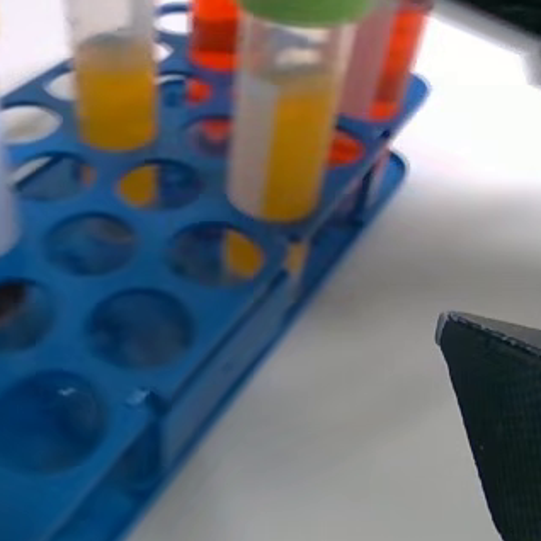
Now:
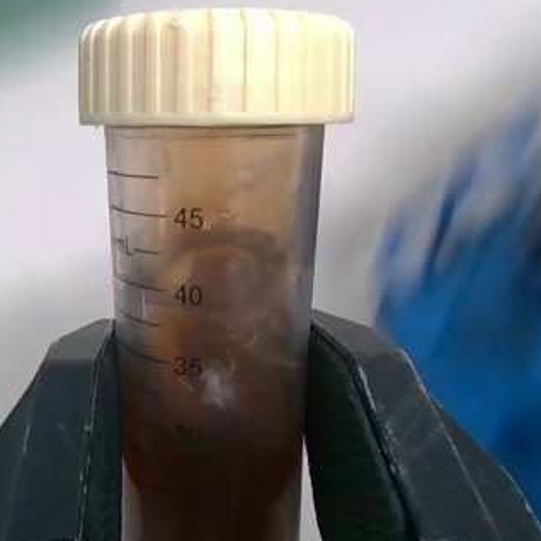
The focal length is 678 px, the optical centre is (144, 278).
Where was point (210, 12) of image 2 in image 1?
moved
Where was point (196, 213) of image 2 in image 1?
moved
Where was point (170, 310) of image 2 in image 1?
moved
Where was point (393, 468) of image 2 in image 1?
on the gripper
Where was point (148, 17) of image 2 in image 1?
moved
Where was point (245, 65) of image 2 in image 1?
moved
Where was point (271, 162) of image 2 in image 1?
moved
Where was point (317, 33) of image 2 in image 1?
moved
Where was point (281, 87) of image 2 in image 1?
moved
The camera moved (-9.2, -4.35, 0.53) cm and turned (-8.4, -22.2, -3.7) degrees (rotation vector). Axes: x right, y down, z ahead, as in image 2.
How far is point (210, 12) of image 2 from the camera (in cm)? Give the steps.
In image 1: it moved, so can't triangulate
Depth ≈ 7.0 cm
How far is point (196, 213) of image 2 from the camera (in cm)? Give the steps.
In image 1: it moved, so can't triangulate
Depth ≈ 7.6 cm
